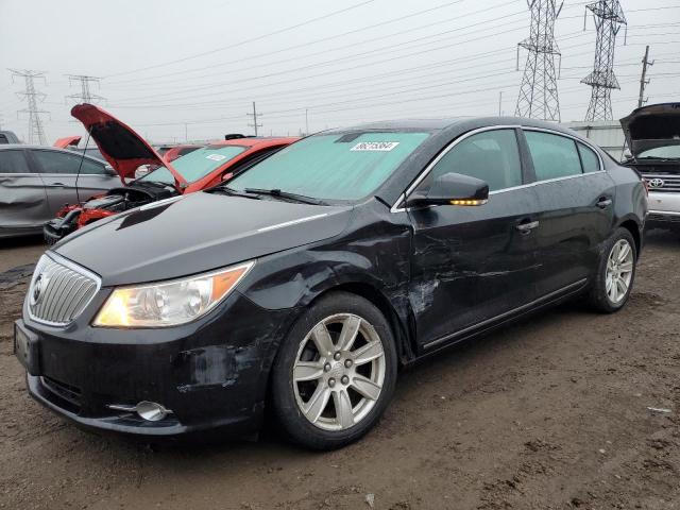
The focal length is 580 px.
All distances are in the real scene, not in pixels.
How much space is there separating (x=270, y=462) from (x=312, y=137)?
2.38m

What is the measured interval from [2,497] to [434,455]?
187 cm

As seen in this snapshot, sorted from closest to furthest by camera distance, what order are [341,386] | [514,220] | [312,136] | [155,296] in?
[155,296] → [341,386] → [514,220] → [312,136]

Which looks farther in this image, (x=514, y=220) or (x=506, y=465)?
(x=514, y=220)

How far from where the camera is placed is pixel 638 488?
2443 millimetres

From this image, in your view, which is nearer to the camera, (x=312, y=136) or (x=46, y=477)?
(x=46, y=477)

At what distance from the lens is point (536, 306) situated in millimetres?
3859

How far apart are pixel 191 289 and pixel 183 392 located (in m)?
0.41

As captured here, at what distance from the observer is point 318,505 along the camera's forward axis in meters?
2.34

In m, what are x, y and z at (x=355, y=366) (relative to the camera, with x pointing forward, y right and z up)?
(2.77, 0.07, -0.53)

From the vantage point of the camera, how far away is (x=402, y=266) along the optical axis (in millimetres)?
2941

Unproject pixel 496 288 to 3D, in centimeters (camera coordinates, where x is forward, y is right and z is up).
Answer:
(348, 94, -20)

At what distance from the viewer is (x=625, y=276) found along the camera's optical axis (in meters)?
4.86

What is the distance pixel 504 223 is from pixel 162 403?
87.3 inches

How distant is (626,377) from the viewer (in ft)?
11.6

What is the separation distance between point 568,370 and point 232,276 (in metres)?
2.38

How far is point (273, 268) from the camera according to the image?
2475 millimetres

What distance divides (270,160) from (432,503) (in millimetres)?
2545

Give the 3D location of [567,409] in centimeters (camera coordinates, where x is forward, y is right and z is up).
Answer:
(313, 124, -84)

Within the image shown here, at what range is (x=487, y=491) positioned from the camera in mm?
2420

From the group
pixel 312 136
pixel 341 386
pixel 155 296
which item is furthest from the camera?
pixel 312 136

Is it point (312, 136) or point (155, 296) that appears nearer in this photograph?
point (155, 296)

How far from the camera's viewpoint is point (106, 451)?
2764 millimetres
